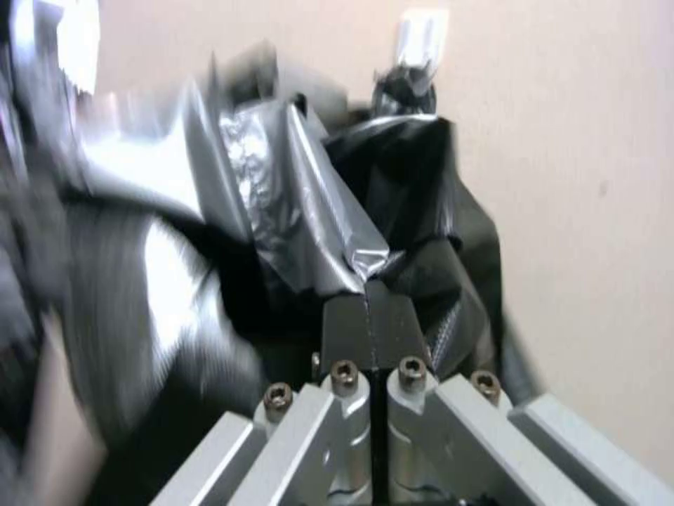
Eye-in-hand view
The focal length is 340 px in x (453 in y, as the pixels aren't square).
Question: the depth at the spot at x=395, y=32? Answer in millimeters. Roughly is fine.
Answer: 342mm

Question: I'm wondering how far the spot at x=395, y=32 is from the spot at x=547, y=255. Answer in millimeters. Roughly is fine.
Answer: 213mm

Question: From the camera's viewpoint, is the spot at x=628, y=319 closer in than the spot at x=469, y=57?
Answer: Yes

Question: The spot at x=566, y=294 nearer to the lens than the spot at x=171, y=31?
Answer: Yes

